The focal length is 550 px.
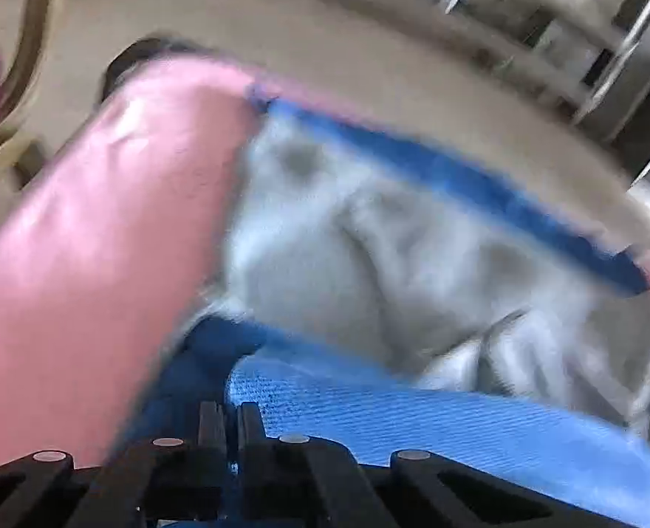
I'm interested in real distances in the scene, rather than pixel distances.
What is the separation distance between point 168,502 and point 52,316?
18.1 cm

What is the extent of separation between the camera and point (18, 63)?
1.093ft

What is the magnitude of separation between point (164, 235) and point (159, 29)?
130.4 cm

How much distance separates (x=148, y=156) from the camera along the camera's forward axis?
349 millimetres

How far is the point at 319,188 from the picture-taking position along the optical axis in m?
0.387

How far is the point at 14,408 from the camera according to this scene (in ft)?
0.654

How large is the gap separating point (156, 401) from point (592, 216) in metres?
1.872

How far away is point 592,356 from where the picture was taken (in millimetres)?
404

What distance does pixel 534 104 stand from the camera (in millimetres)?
2325

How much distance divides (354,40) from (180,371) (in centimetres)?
187.4

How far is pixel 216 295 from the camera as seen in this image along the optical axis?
257mm

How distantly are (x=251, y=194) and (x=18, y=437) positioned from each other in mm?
203

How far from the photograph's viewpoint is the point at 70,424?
0.207 metres

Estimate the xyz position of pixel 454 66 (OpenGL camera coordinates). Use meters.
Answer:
(0.561, 0.816, -2.154)

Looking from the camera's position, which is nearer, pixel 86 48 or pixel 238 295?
pixel 238 295

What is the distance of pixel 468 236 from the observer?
17.00 inches

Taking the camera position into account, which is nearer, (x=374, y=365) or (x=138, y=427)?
(x=138, y=427)

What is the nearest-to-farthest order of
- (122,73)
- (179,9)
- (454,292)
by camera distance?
(454,292)
(122,73)
(179,9)

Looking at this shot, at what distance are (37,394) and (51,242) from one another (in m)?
0.093

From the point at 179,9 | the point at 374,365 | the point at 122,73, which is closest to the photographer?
the point at 374,365

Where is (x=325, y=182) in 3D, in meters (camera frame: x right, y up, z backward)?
(0.001, 0.059, -0.394)

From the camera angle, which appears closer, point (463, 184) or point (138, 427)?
point (138, 427)

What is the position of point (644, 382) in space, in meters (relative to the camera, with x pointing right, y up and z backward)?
(0.270, -0.093, -0.395)
